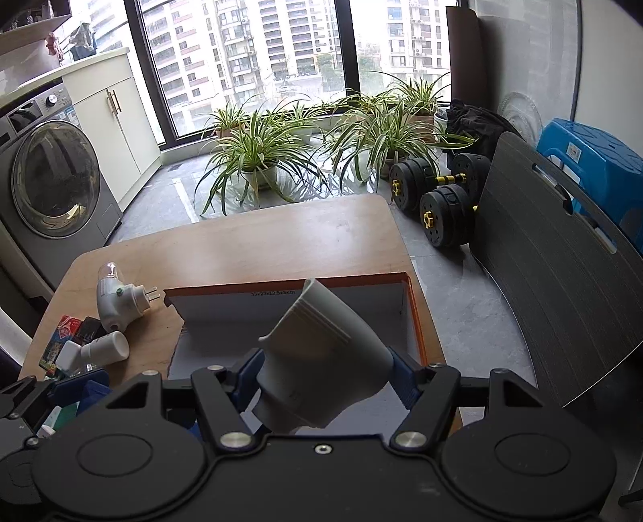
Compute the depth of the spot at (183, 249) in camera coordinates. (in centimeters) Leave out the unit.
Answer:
37
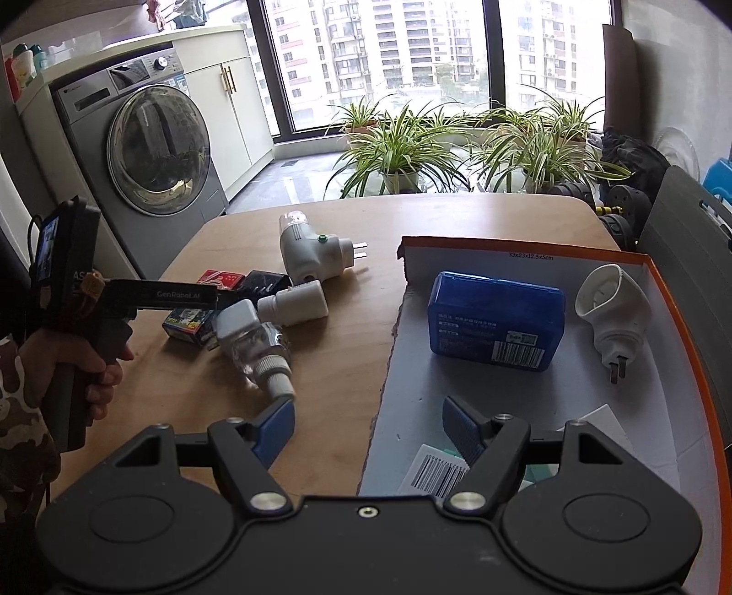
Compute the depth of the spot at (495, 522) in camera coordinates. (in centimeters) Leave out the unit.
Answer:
5
